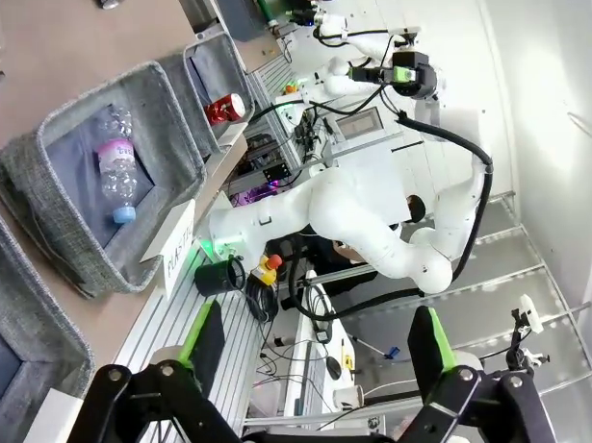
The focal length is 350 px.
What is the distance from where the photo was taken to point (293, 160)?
1.916m

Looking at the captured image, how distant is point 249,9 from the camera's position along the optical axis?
61.64 inches

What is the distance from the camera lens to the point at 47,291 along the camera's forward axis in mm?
247

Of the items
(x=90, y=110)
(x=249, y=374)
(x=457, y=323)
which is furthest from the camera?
(x=457, y=323)

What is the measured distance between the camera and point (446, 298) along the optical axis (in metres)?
2.807

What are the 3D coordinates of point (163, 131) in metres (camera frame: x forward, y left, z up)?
(0.530, 0.217, 0.149)

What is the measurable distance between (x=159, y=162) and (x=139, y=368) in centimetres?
38.1

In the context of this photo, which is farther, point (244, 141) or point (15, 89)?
point (244, 141)

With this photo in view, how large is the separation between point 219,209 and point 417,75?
24.85 inches

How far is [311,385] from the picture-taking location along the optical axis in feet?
3.207

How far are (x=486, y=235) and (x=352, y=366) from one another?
7.704ft

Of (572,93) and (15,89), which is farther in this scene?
(572,93)

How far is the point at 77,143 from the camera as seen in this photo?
1.338 feet

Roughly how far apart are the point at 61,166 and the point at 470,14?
3.335 m

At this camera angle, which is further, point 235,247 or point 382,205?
point 382,205

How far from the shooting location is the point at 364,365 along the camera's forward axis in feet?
8.999

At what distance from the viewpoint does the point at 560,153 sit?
208.9 cm

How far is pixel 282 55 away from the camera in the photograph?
2.312 metres

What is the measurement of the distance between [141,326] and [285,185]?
4.853 ft

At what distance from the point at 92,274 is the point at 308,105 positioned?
1772 millimetres

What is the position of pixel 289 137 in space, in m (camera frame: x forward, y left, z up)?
(1.869, 0.036, 0.457)

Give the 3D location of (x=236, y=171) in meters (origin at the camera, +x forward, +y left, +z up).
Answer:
(2.127, 0.369, 0.310)

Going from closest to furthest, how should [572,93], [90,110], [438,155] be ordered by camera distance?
[90,110]
[572,93]
[438,155]
